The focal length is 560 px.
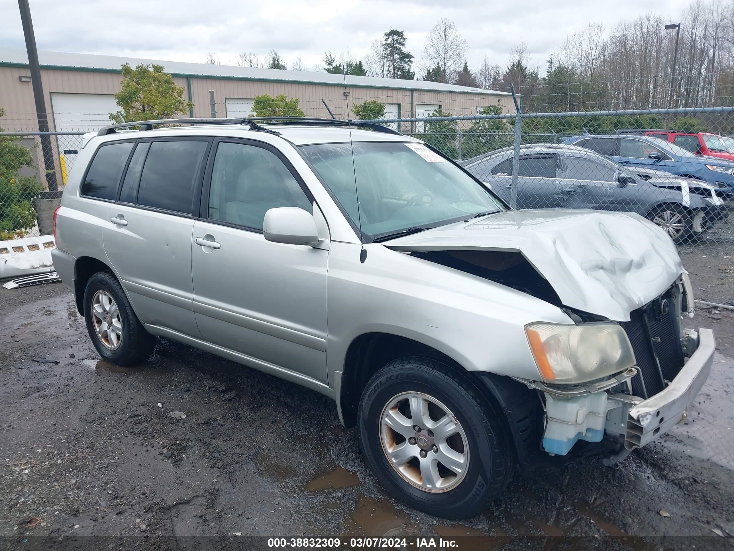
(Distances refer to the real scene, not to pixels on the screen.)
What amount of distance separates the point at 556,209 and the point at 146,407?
315 centimetres

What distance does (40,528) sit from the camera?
275cm

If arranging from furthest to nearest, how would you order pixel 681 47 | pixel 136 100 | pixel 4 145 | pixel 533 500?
1. pixel 681 47
2. pixel 136 100
3. pixel 4 145
4. pixel 533 500

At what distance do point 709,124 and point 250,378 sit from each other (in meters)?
15.8

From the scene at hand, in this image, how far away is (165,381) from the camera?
14.7 feet

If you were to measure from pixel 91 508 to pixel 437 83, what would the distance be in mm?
36615

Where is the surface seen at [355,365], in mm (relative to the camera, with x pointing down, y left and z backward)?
(495, 65, -3086)

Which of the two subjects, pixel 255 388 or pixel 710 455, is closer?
pixel 710 455

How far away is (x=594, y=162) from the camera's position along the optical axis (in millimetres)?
8625

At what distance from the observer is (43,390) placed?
4.37 meters

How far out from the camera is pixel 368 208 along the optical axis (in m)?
3.25

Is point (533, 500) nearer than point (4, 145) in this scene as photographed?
Yes

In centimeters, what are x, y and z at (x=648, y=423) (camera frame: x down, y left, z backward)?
(61, -117, -234)

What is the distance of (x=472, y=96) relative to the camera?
1373 inches

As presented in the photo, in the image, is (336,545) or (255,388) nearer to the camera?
(336,545)

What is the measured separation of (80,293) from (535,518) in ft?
13.4

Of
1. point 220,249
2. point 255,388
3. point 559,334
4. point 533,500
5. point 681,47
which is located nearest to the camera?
point 559,334

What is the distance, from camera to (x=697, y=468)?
3227mm

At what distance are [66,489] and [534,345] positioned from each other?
2592 mm

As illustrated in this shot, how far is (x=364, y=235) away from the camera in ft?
9.94

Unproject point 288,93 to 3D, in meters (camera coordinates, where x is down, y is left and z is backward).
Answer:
(-8.23, 3.58, -25.53)

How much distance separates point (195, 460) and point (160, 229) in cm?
160

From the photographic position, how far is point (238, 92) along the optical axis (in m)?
23.8
